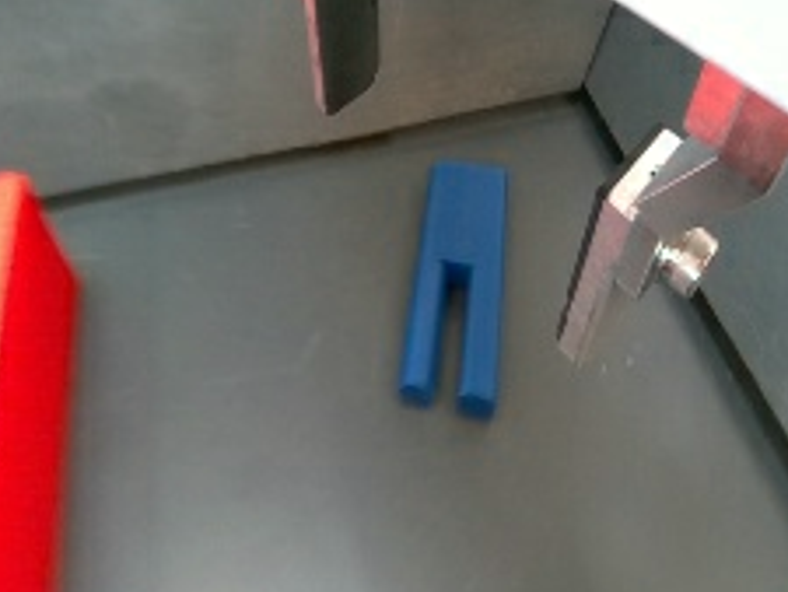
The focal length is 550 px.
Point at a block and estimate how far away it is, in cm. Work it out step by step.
Location: (464, 229)
Edges: (414, 285), (501, 291)
Size in the image = √((501 − 414)² + (291 − 285)²) = 87 px
Real size ≈ 3.8 cm
Distance from the camera = focal length × real size / size in the image = 550 × 3.8 / 87 = 24.0 cm
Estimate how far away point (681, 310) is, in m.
0.257
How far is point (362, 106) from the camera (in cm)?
29.2
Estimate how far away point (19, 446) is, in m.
0.181
